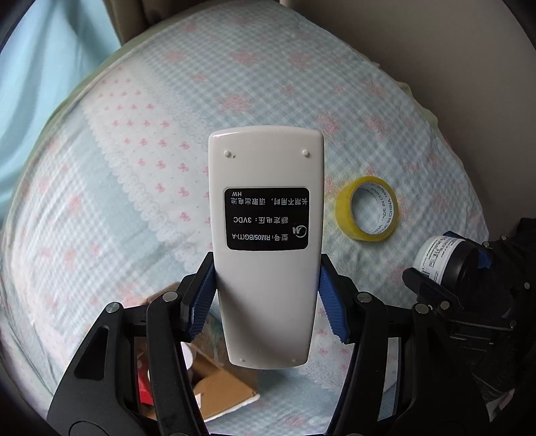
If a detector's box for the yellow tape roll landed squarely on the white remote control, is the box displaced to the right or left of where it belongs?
Left.

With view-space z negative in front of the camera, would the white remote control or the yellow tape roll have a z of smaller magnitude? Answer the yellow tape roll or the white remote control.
The white remote control.

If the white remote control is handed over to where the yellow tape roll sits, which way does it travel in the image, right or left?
Right.

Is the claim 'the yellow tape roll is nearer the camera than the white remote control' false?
Yes.

